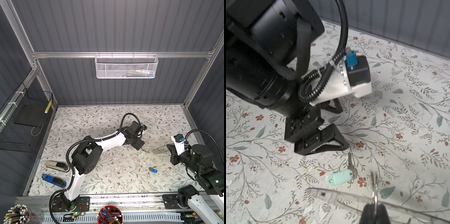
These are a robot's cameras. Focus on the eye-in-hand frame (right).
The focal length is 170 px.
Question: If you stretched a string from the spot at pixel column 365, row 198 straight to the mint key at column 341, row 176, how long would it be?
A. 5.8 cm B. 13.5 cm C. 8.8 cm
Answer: A

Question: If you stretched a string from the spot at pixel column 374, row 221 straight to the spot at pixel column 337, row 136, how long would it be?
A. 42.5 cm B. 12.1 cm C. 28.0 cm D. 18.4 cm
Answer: D

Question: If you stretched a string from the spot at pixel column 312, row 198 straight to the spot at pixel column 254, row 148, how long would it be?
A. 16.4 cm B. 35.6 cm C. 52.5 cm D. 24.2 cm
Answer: A

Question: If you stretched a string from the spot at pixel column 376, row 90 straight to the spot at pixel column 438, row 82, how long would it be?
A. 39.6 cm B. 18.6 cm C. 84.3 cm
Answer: B

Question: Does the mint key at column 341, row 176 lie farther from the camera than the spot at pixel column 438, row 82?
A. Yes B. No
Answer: B

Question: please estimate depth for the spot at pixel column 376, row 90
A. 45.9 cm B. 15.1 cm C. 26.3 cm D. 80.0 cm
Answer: A

